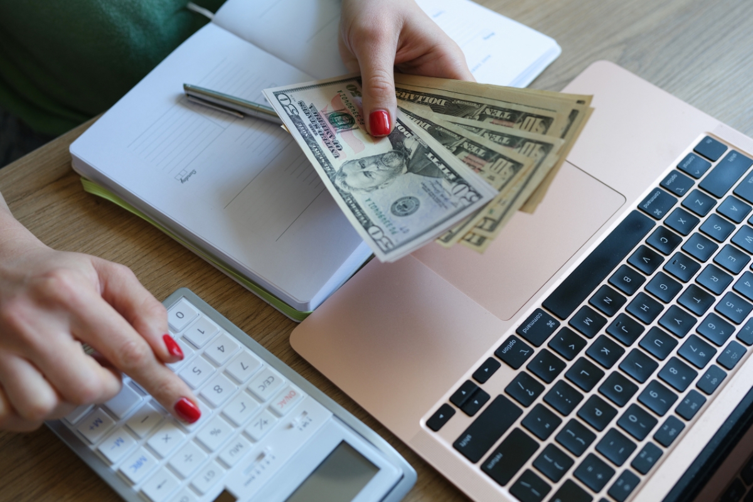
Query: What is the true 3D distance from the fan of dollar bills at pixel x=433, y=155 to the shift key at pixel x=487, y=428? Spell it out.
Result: one hundred seventy-six millimetres
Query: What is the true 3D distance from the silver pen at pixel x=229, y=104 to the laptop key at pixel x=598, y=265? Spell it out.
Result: two hundred ninety millimetres
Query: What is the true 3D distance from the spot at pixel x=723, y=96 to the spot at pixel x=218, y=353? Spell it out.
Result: four hundred twenty-five millimetres
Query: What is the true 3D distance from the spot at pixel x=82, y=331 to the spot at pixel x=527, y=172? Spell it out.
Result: two hundred seventy-two millimetres
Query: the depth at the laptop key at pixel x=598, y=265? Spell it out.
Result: four hundred eighty-one millimetres
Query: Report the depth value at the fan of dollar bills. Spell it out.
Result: four hundred eighty-one millimetres
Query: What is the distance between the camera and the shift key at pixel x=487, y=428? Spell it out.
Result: four hundred twenty-three millimetres
